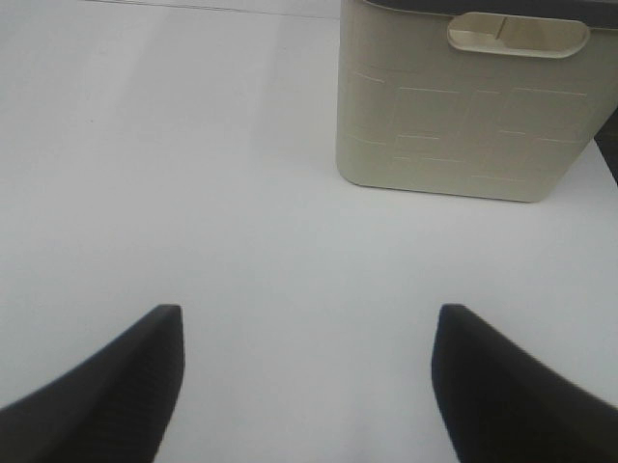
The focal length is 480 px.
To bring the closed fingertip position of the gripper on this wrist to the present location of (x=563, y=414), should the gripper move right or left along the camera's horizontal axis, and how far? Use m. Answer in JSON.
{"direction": "right", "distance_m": 0.038}

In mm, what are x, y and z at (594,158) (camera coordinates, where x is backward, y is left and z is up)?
(-519, -303, 60)

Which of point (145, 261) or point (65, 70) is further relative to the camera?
point (65, 70)

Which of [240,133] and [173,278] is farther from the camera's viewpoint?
[240,133]

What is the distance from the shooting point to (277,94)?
565 millimetres

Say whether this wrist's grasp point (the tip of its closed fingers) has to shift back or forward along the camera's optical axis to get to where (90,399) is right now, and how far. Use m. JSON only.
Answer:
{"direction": "back", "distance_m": 0.045}

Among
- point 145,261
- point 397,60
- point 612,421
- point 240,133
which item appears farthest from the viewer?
point 240,133

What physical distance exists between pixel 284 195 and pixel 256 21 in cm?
31.4

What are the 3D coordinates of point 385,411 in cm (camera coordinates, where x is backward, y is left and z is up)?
(-34.9, -5.5, -14.2)

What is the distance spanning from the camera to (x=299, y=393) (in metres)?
0.356

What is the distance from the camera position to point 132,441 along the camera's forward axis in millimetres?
89

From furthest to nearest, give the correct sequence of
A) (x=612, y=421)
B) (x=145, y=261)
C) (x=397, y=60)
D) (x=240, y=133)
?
(x=240, y=133), (x=145, y=261), (x=397, y=60), (x=612, y=421)

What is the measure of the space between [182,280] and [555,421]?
36.4 centimetres

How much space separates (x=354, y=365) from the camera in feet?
1.214

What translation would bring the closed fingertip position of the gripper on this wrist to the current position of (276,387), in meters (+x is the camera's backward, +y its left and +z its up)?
(-0.238, 0.024, -0.096)

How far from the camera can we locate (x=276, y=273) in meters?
0.417

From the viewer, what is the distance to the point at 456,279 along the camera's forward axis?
1.376ft

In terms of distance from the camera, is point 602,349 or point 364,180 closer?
point 602,349

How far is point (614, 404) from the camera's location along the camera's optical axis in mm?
354

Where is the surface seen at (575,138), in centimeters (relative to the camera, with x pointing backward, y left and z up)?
(-39.2, -21.4, 6.1)

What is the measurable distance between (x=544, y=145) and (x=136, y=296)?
0.355 m

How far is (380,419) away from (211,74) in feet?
1.400

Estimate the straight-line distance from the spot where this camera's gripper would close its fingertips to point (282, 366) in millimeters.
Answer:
262

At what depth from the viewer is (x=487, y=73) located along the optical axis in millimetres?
346

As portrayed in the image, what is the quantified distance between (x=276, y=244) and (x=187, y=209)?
91 mm

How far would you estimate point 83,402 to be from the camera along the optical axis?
0.244ft

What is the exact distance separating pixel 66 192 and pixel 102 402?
0.430 meters
